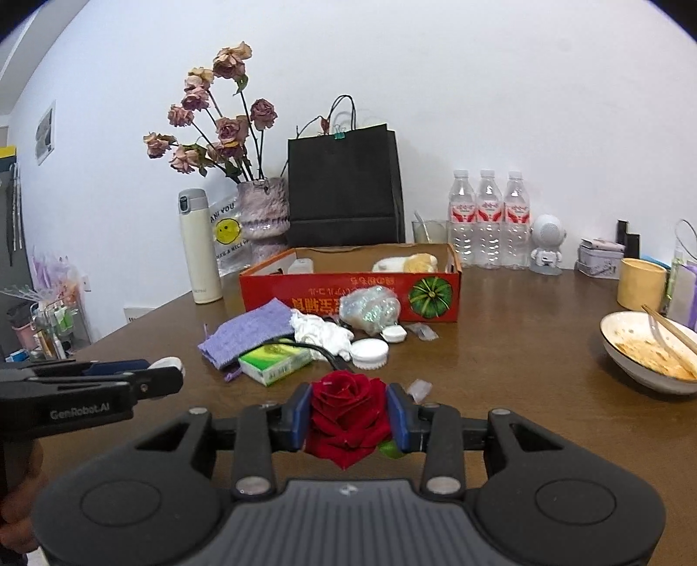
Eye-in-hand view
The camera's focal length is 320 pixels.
The estimated distance from the surface at (x=233, y=177) to the surface at (x=214, y=136) is 23.2 centimeters.
The surface at (x=122, y=224) and the surface at (x=284, y=165) are 81.3 centimeters apart.
The picture puts the surface at (x=284, y=165) at a depth of 79.0 centimeters.
From where the picture was taken, the surface at (x=214, y=136) is about 79.8 centimeters away.
The picture puts the surface at (x=282, y=219) at a depth of 75.6 centimeters.
